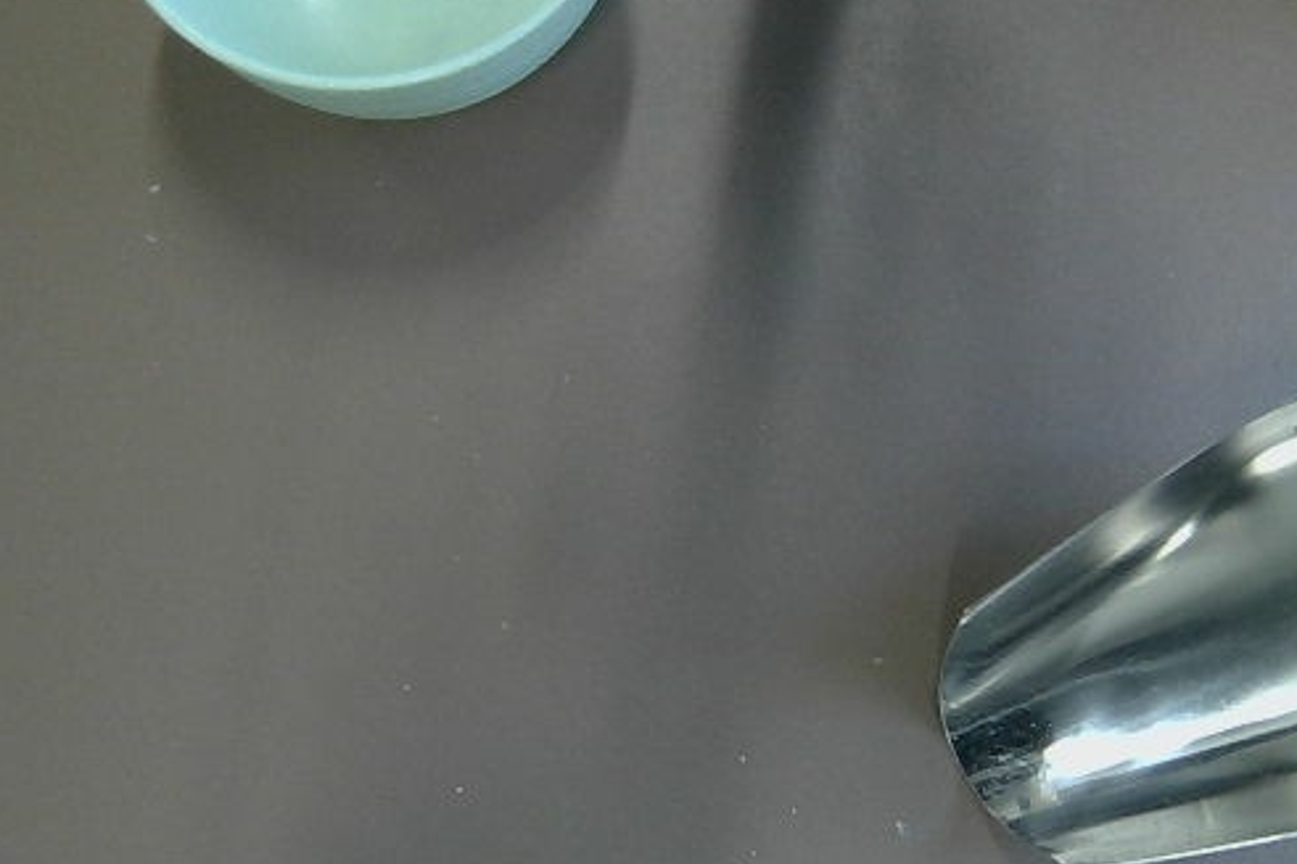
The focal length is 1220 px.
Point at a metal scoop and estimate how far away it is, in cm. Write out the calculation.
Location: (1245, 638)
Opposite edges: (1213, 444), (1288, 839)
Span in pixels = sqrt((1288 - 1213)^2 + (839 - 444)^2) = 402 px
Physical span ≈ 9.4 cm
Distance = focal length * physical span / span in pixels = 1220 * 9.4 / 402 = 28.5 cm
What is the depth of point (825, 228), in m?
0.33
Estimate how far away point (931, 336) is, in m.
0.33
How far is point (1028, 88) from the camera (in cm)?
33.1
